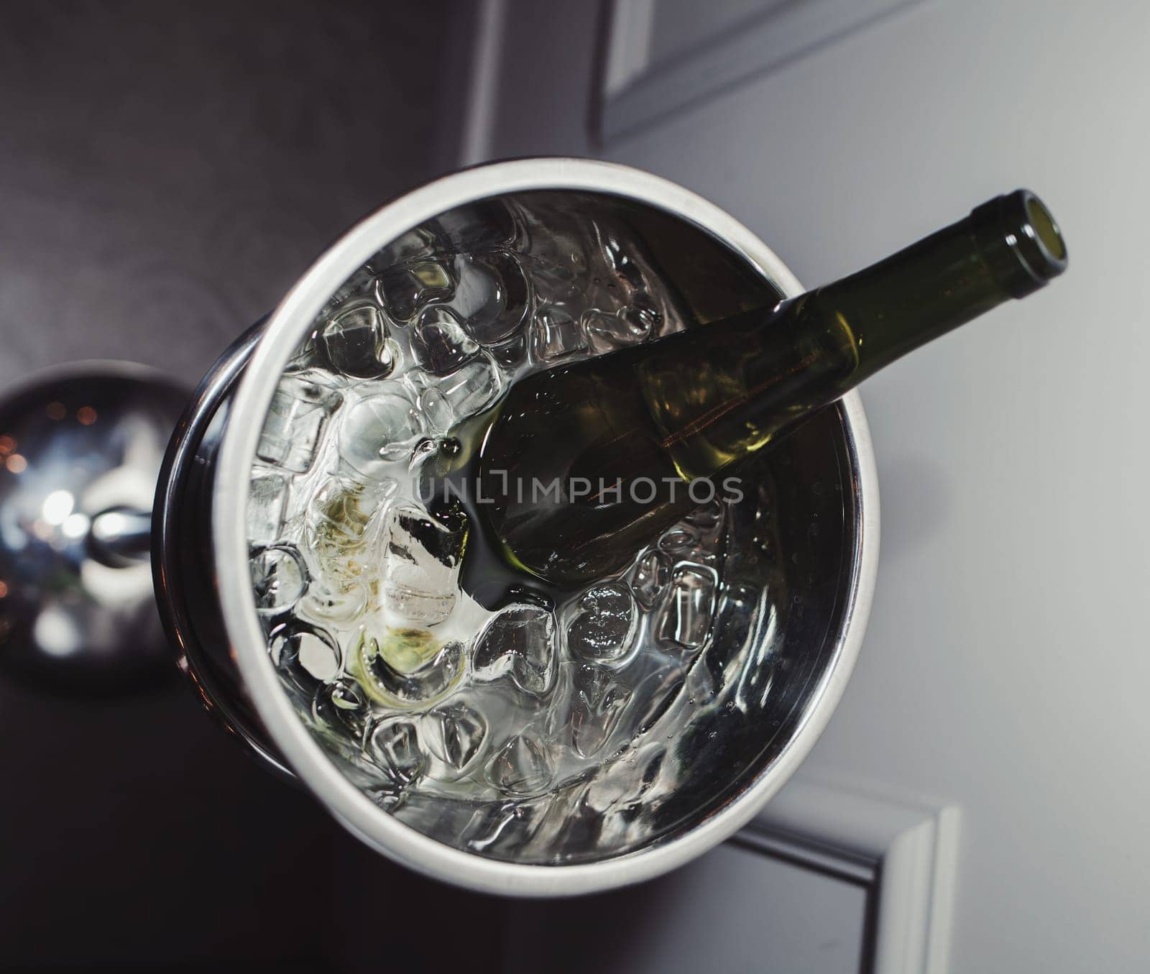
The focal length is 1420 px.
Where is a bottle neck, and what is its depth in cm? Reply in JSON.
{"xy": [942, 282], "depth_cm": 36.9}
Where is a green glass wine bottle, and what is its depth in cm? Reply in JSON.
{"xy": [732, 392], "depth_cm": 42.4}
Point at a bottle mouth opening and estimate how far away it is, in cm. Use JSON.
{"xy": [1046, 231], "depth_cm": 35.6}
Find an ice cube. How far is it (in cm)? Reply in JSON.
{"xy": [423, 563], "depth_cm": 45.5}
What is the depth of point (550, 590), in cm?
48.0
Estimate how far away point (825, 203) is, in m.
0.57
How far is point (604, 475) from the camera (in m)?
0.46
